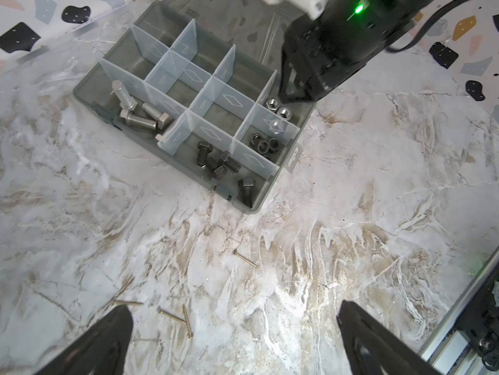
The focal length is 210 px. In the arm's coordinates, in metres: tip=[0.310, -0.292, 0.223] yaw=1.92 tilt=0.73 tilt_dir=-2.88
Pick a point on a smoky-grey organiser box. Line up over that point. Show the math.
Smoky-grey organiser box: pixel (179, 69)
Spot straight below the gripper: (222, 277)
Gap right in the picture ≈ -0.074 m
Gap up in the picture ≈ 0.293 m
Picture right, in the arm's axes = (cos(yaw), sin(yaw)) = (cos(1.92), sin(1.92)) = (-0.342, 0.940)
Picture up, in the arm's axes = (-sin(yaw), cos(yaw)) = (-0.940, -0.342)
Move = gap right * picture right + gap up * picture up = -0.074 * (-0.342, 0.940) + 0.293 * (-0.940, -0.342) = (-0.250, -0.170) m
Target = tip + move = (0.310, -0.292) + (-0.250, -0.170) = (0.060, -0.462) m
Distance to move = sqrt((-0.250)^2 + (-0.170)^2) = 0.302 m
Already lined up (within 0.02 m)? 0.302 >= 0.02, so no
